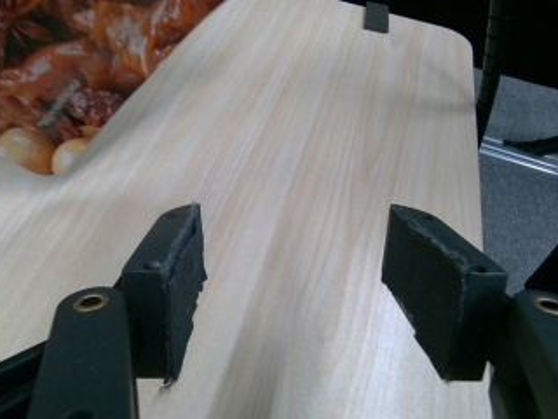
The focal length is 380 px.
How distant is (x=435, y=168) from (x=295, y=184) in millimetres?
88

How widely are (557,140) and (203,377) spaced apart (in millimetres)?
1423

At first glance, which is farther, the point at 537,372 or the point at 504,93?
the point at 504,93

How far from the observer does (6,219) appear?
171mm

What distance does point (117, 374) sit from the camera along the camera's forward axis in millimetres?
51

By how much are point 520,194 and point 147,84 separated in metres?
1.234

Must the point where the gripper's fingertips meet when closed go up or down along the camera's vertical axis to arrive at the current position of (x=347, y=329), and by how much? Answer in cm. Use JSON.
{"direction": "down", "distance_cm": 4.4}

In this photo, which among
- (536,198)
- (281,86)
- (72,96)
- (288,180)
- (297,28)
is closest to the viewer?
(72,96)

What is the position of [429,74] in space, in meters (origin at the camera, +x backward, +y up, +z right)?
(-0.290, 0.102, 0.113)

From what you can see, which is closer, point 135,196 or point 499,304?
point 499,304

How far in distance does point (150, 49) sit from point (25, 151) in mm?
78

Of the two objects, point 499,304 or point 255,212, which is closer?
point 499,304

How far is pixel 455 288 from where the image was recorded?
2.93 inches

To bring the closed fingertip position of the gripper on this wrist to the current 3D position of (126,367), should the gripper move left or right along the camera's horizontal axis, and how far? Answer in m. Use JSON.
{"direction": "left", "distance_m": 0.026}

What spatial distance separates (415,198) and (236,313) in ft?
0.392

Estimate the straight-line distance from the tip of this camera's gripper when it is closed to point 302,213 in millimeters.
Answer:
83

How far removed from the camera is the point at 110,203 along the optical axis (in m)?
0.184

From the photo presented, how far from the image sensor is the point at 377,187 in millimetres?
215

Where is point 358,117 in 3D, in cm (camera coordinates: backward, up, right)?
(-24.9, 6.0, 5.1)

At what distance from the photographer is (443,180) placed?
0.742 ft

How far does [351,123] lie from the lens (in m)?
0.245

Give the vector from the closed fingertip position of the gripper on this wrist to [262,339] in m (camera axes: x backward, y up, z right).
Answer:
(-0.043, -0.046, -0.011)

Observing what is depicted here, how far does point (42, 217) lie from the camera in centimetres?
17.4

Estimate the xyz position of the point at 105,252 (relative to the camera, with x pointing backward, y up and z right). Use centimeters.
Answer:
(-16.8, -1.9, -7.9)

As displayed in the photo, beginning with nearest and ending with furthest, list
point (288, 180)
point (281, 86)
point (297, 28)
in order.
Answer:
point (288, 180), point (281, 86), point (297, 28)

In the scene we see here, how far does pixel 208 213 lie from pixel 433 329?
0.129 m

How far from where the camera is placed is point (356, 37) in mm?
307
